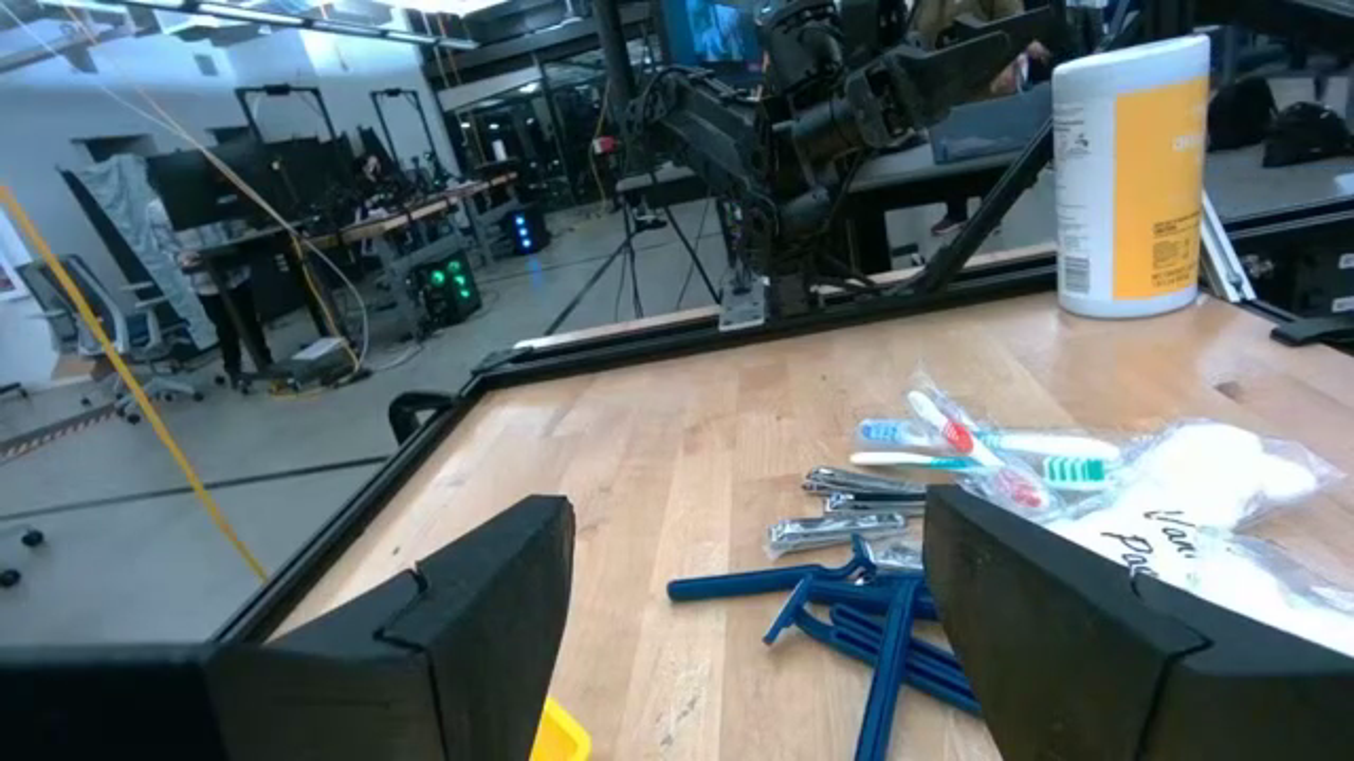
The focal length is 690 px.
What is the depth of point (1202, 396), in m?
0.445
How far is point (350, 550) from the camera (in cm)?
51.4
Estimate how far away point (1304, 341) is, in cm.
47.4
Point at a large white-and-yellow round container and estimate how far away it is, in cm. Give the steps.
Location: (1135, 180)
Edges: (1130, 47), (1130, 318)
Size in pixels = 318 - 47 = 271 px
Physical size ~ 21.2 cm
Depth = focal length * physical size / size in pixels = 690 * 21.2 / 271 = 54.0 cm
